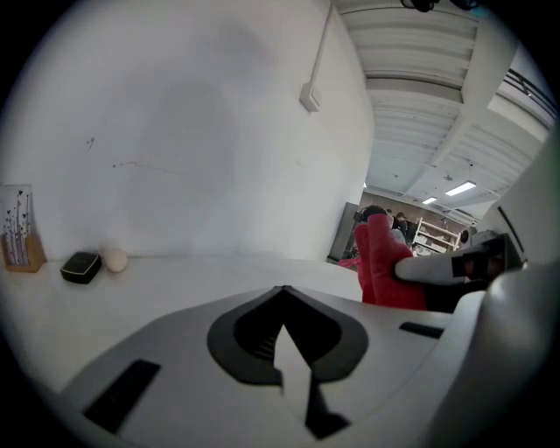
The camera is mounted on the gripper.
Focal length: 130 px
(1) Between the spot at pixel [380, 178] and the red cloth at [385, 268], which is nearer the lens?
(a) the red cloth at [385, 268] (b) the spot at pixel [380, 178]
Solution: (a)
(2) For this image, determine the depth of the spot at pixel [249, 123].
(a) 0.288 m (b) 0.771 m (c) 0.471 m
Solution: (a)
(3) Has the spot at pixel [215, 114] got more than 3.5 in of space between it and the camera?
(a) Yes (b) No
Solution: (a)
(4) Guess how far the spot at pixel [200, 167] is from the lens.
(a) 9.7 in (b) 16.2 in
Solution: (a)
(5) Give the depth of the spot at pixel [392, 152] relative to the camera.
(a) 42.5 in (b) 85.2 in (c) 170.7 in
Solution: (b)
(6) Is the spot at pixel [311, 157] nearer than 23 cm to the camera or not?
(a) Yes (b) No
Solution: (b)
